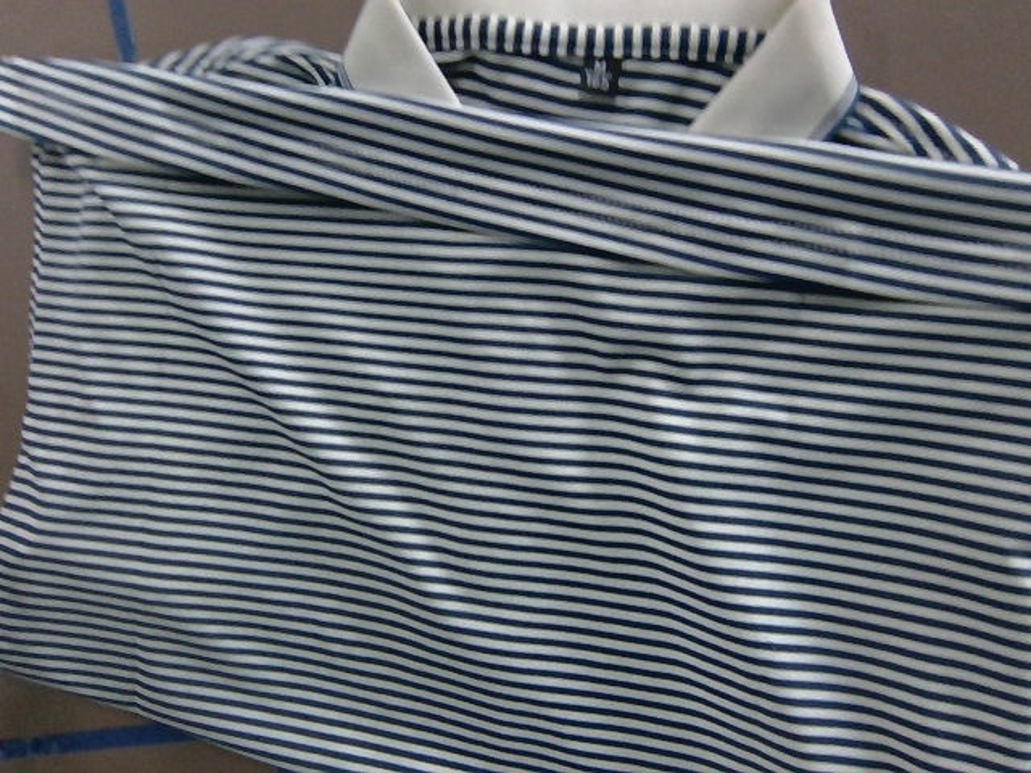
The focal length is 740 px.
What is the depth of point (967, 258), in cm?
25.5
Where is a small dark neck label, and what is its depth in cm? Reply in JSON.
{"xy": [600, 73], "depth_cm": 27.7}
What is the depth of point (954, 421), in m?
0.262
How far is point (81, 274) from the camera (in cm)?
32.1
